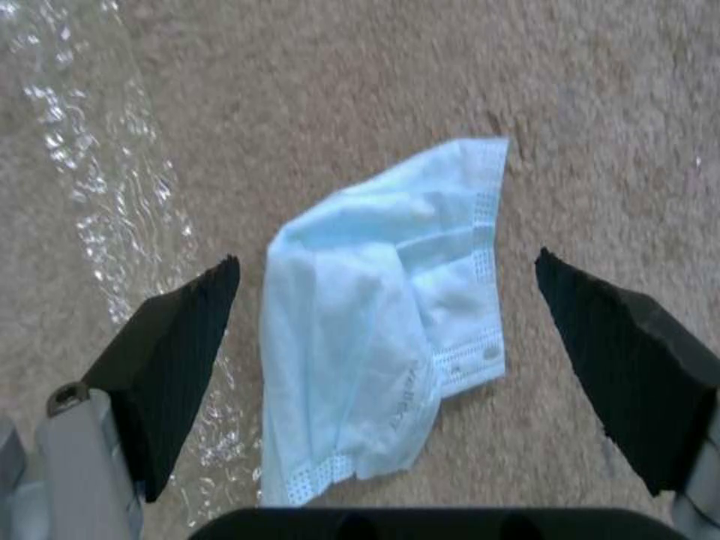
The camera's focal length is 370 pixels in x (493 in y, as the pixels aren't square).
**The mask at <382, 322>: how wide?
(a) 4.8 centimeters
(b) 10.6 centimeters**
b

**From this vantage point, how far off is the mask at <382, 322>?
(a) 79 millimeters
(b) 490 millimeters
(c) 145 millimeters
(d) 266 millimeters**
c

